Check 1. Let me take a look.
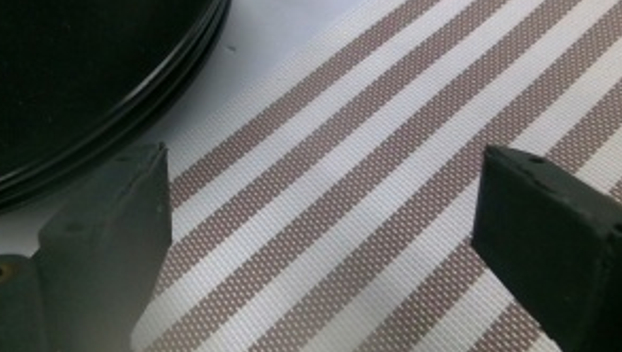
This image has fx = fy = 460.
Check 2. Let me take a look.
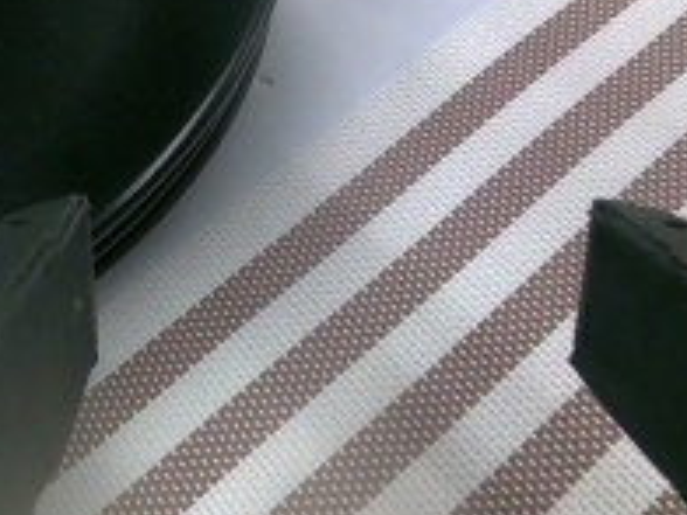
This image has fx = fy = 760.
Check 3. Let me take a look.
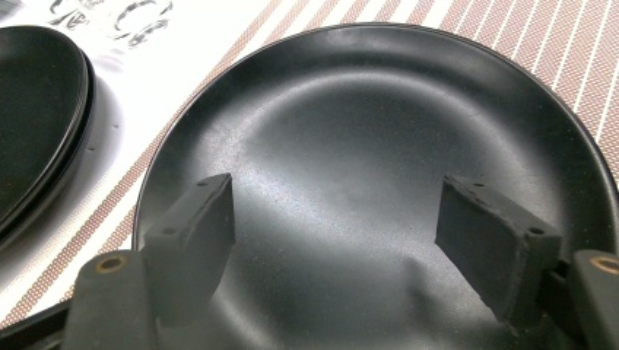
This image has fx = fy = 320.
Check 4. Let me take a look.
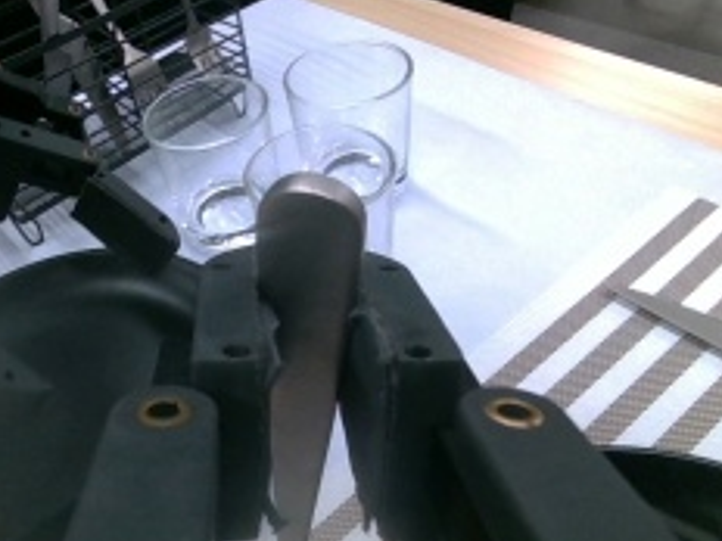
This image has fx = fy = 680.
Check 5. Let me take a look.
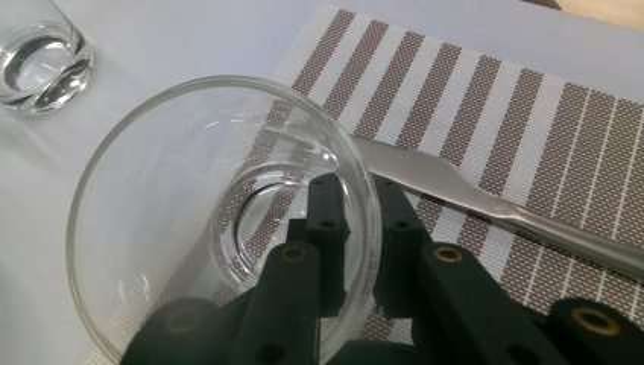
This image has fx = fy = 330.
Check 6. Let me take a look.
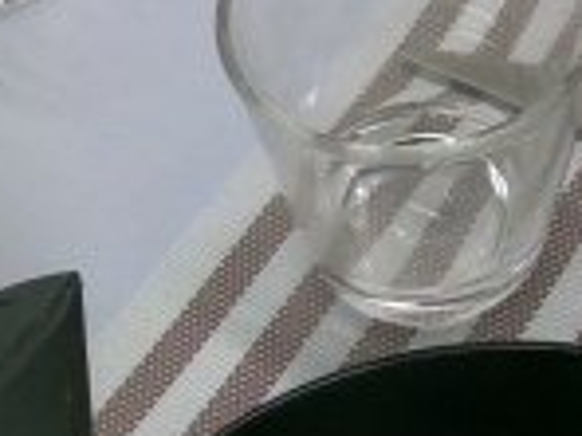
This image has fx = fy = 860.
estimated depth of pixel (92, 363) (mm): 228
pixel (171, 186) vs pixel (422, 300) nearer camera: pixel (422, 300)
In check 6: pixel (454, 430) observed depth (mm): 184
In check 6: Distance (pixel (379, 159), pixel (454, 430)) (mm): 69
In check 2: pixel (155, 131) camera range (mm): 159
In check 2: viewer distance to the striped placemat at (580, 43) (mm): 197
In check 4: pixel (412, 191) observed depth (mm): 440
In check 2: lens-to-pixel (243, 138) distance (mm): 192
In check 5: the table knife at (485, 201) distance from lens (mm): 155
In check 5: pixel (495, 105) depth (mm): 174
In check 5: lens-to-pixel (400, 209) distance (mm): 89
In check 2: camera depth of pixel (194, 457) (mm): 159
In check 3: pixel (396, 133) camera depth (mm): 173
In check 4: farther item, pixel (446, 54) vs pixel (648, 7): pixel (648, 7)
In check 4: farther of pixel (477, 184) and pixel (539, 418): pixel (477, 184)
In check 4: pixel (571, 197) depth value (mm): 425
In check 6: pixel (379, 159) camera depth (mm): 150
